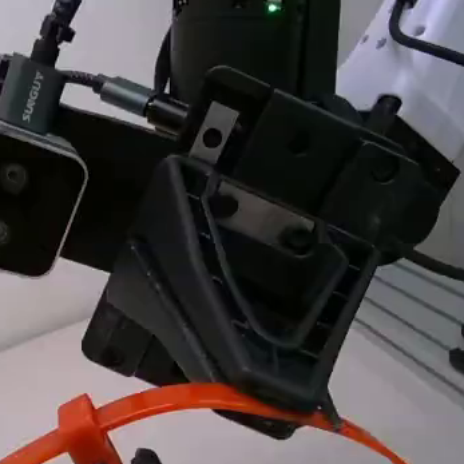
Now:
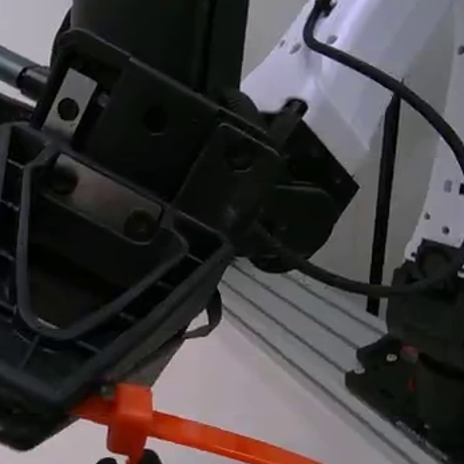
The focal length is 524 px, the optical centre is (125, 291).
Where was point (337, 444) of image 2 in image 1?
[446, 423]
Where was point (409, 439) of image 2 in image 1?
out of view
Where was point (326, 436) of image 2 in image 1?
[433, 416]
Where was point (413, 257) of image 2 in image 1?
out of view
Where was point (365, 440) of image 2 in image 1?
out of view
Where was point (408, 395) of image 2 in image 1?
out of view
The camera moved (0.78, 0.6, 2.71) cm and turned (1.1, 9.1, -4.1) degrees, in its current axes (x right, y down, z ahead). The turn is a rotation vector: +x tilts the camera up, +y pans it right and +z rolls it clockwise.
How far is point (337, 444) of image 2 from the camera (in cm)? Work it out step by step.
In image 1: (446, 423)
Lens distortion: small
Corrected for the turn = (446, 423) rotated by (-1.1, -9.1, 4.1) degrees = (333, 441)
Shift in x = 333 − 337 = -4 px, too small to triangulate
Depth ≈ 50.4 cm
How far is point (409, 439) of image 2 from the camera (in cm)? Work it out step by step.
In image 1: out of view, so can't triangulate
Depth ≈ 46.1 cm
